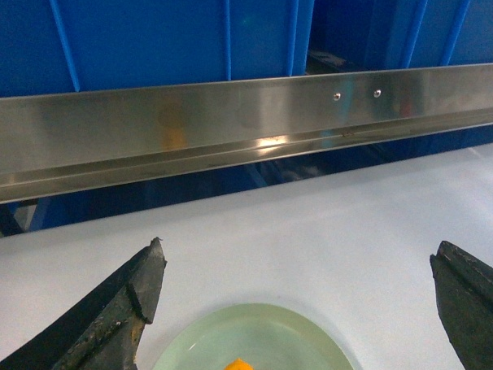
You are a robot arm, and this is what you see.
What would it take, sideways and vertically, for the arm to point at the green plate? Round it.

Translate 0 cm left and 21 cm down.

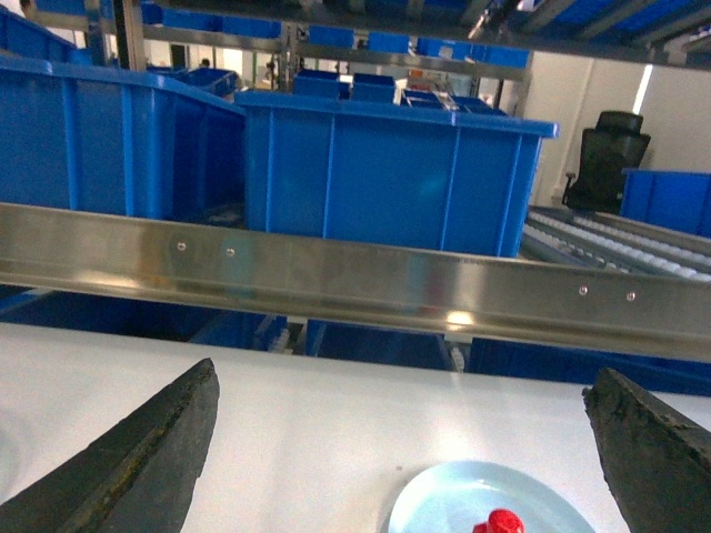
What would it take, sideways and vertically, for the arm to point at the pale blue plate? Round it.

Translate 7 cm right and 31 cm down.

